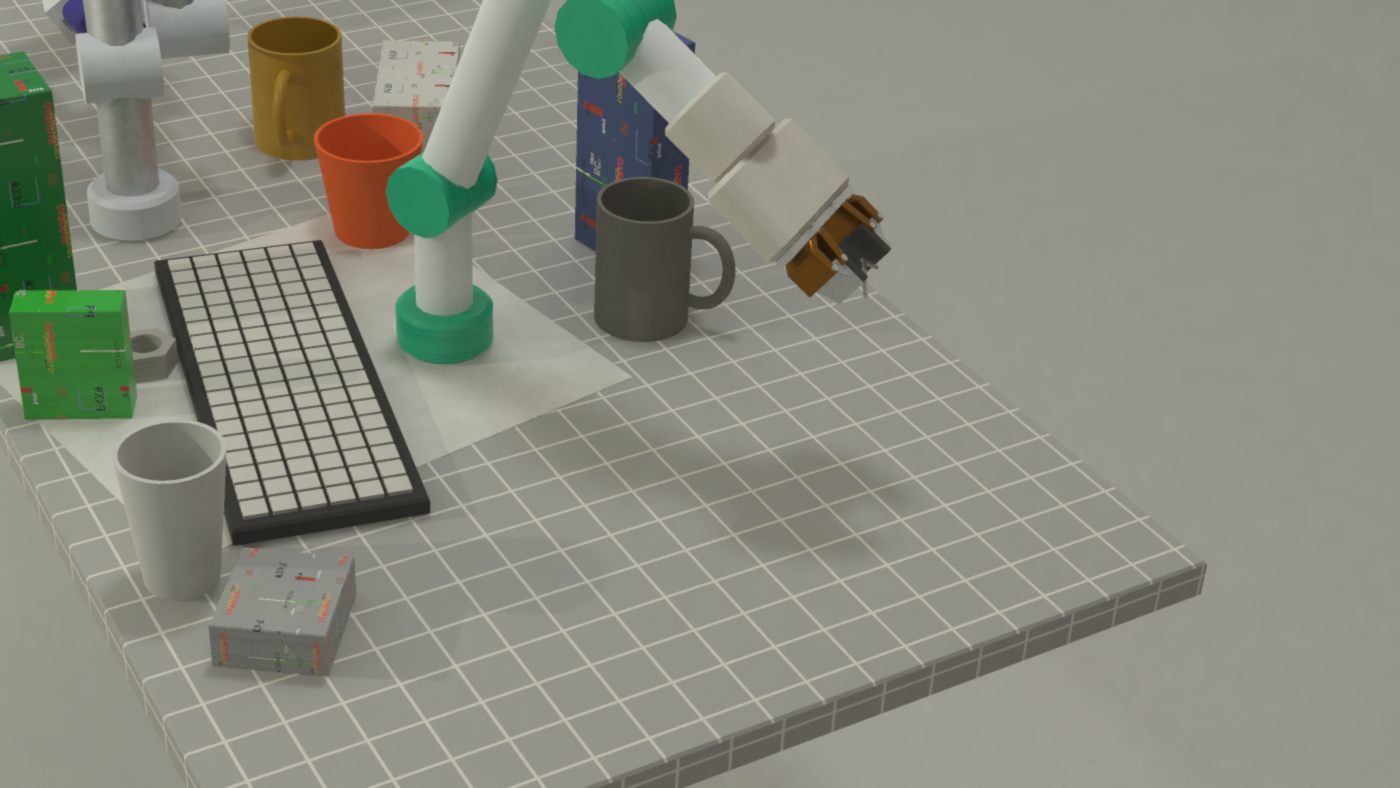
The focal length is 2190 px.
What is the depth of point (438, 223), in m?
1.54
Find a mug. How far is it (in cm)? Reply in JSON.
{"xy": [650, 259], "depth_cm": 160.5}
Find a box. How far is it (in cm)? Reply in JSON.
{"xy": [283, 611], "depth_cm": 131.3}
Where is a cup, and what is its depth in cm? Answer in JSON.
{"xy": [364, 174], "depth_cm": 168.9}
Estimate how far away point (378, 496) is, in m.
1.44
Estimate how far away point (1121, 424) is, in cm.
283.7
